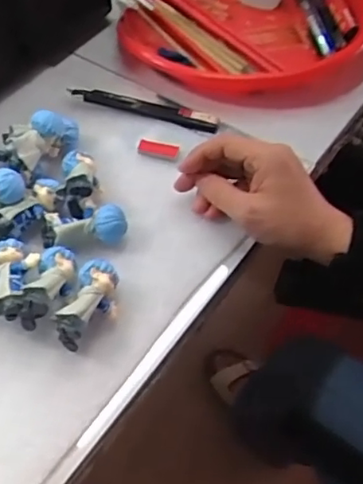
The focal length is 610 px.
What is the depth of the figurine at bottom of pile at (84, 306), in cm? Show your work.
Endpoints: (113, 265), (65, 347)
Actual size ≈ 6.4 cm
Size in pixels = sqrt((113 - 65)^2 + (347 - 265)^2) = 95 px
Distance = focal length * actual size / size in pixels = 610 * 6.4 / 95 = 41.1 cm
